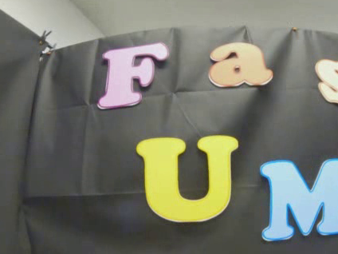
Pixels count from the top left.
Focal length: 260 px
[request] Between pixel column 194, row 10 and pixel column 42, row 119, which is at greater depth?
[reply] pixel column 194, row 10
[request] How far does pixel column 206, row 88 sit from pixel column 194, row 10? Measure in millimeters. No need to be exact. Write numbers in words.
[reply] two thousand three hundred ninety-six millimetres
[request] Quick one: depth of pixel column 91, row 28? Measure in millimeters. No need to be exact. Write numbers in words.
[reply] three thousand two hundred seventy-three millimetres
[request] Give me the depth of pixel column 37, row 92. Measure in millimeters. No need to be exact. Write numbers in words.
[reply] one thousand one hundred ninety-nine millimetres
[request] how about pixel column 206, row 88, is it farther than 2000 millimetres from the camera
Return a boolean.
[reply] false
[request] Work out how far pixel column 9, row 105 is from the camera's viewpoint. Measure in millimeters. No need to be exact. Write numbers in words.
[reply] one thousand twenty-five millimetres
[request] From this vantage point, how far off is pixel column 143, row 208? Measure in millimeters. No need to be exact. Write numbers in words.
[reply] eight hundred seventy-nine millimetres
